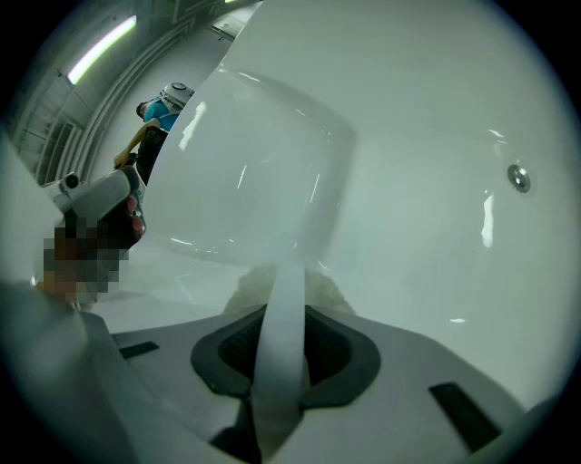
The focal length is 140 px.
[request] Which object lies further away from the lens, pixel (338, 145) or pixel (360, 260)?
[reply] Pixel (338, 145).
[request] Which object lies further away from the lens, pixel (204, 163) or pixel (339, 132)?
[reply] Pixel (339, 132).
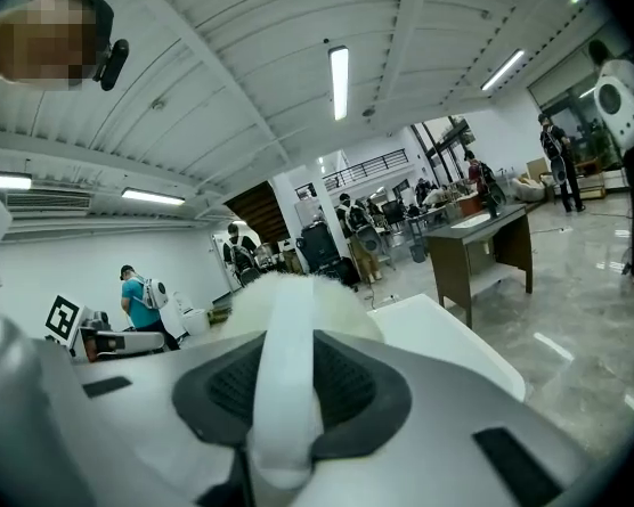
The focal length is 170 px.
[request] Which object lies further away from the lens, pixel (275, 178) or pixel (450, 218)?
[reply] Pixel (275, 178).
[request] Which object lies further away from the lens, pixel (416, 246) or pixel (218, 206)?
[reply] Pixel (218, 206).
